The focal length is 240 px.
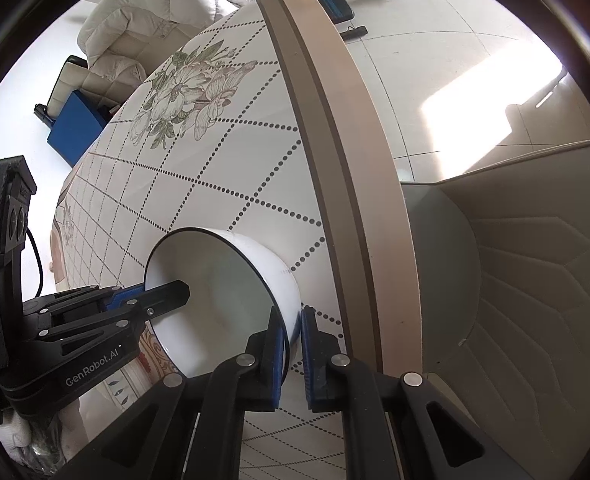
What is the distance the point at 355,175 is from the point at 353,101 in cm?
5.3

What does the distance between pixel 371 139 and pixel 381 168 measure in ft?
0.066

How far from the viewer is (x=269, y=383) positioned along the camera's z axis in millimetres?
67

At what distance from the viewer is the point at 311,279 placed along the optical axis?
0.532 ft

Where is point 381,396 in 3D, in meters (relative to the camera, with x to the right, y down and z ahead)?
(0.028, 0.049, 0.059)

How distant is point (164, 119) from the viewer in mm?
211

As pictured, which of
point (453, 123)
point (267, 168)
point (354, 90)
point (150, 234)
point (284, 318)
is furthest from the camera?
point (453, 123)

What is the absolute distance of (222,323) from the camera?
0.568ft

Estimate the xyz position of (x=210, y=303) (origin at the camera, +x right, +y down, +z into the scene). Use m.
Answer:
(-0.066, 0.049, 0.171)

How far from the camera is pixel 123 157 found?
252 millimetres

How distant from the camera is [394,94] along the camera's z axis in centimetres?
73.3

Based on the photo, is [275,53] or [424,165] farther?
[424,165]

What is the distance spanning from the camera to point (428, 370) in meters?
0.402

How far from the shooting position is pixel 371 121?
0.440 ft

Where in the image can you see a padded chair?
[522,292]

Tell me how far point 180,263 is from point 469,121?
1.004 m

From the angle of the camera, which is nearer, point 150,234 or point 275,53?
point 275,53

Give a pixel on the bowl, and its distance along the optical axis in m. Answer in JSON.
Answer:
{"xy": [216, 300], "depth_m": 0.173}

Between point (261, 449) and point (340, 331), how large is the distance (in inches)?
8.58
